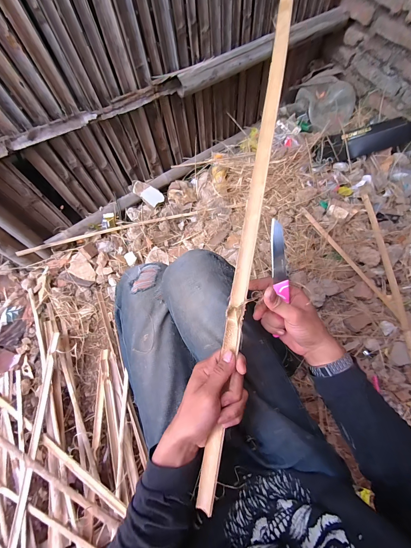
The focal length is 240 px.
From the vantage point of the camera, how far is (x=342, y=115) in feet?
3.440

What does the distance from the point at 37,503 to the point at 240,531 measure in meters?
0.696

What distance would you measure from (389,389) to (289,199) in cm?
72.6

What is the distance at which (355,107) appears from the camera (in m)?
1.034

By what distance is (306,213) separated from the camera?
0.906 m

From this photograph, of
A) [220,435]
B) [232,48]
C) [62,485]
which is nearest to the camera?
[220,435]

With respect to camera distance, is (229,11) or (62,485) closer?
(62,485)

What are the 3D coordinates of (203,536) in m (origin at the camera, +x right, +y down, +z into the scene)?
(-0.002, 0.368, 0.319)

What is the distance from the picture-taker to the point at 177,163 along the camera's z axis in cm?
102.9

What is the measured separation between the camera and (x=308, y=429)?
370mm

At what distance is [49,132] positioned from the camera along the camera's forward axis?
696 mm

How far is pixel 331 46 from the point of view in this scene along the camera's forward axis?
108.5cm

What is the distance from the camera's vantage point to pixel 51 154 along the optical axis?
745 mm

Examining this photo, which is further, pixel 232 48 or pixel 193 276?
pixel 232 48

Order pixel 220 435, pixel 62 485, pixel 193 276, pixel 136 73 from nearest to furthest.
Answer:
pixel 220 435, pixel 193 276, pixel 62 485, pixel 136 73

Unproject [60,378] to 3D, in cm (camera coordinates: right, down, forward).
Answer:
(-45.0, 32.9, 76.0)

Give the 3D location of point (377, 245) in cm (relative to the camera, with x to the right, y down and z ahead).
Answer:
(62.2, -10.0, 84.4)

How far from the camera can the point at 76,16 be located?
583 mm

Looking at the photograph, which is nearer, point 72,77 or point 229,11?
point 72,77

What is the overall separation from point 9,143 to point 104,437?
85.9cm

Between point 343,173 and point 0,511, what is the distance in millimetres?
1589

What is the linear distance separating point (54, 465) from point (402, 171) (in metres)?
1.564

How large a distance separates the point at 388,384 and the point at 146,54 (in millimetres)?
1192
